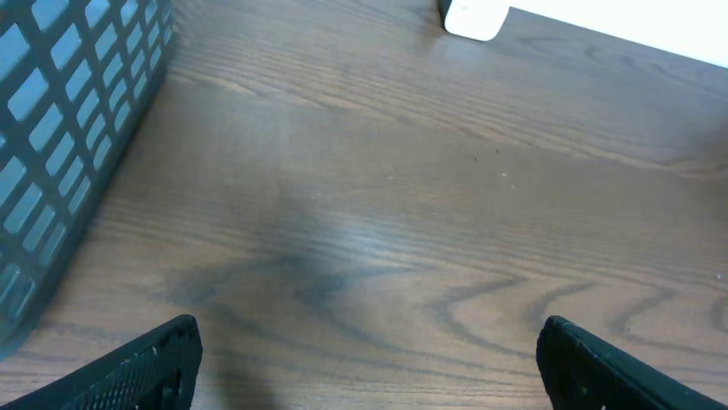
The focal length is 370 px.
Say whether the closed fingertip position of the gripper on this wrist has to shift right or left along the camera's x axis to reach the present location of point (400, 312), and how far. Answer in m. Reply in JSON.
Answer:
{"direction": "right", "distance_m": 0.030}

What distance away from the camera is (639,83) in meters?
0.645

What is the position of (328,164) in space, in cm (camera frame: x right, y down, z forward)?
(-3.9, -4.1, 37.3)

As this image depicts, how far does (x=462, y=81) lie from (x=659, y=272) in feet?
1.092

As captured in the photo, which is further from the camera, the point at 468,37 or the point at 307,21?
the point at 468,37

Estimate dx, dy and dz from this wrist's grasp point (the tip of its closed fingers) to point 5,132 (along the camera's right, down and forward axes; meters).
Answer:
(-0.158, -0.066, 0.066)

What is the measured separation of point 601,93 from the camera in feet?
1.936

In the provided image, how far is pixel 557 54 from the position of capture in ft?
2.025

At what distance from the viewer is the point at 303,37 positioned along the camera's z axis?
463 millimetres

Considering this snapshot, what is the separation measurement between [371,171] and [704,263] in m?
0.430

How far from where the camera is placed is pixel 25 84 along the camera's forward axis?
0.548 ft

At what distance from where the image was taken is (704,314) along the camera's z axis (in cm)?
40.7

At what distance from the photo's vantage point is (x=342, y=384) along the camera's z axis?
0.274 m

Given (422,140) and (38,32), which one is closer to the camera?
(38,32)

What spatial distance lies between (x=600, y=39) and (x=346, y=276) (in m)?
0.702

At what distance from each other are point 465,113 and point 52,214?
0.423 metres

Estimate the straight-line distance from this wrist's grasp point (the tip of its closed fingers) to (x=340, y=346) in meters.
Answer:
0.208

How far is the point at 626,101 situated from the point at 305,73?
0.526 meters

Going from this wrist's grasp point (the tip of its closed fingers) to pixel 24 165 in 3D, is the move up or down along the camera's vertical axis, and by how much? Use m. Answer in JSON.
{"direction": "up", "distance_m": 0.053}

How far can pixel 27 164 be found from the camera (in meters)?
0.180

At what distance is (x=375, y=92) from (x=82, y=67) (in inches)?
11.80

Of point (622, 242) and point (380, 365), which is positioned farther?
point (622, 242)

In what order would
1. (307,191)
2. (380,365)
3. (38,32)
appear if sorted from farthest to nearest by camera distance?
(307,191) → (380,365) → (38,32)

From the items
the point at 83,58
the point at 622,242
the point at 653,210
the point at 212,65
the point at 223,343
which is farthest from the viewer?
the point at 653,210

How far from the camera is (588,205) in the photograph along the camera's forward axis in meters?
0.446

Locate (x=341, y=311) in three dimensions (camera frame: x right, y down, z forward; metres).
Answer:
(-0.020, 0.086, 0.302)

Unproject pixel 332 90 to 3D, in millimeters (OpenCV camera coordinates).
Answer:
(-39, -133, 428)
